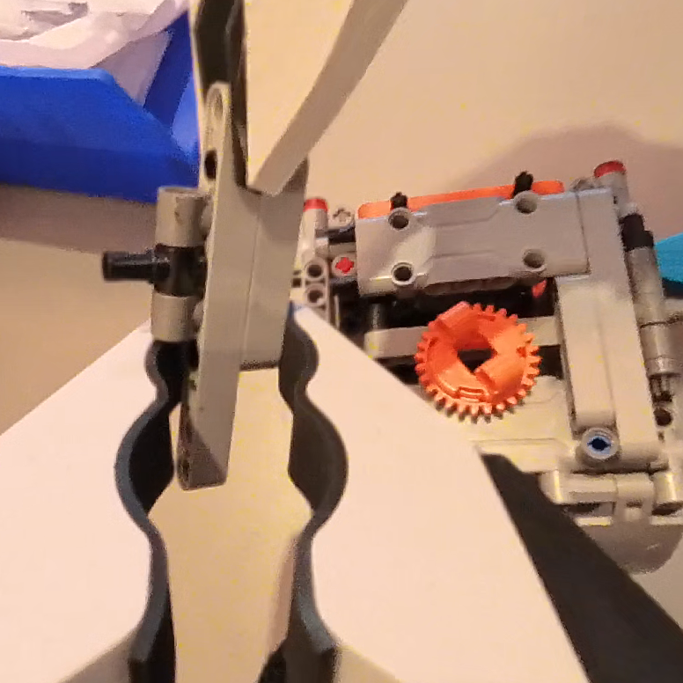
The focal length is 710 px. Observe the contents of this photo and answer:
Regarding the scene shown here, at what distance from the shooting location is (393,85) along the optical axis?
344 millimetres

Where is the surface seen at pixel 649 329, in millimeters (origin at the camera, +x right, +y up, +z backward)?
(70, 1, -180)

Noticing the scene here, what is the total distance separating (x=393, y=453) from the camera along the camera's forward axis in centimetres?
9.6

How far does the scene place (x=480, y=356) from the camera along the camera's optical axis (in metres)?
0.193

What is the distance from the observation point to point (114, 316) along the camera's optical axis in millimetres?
315

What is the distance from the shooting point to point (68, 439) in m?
0.092

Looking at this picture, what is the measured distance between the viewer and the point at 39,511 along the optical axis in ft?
0.260

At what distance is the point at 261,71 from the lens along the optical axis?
3.94 inches

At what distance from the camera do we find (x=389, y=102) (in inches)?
13.42

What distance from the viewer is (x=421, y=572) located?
0.078m
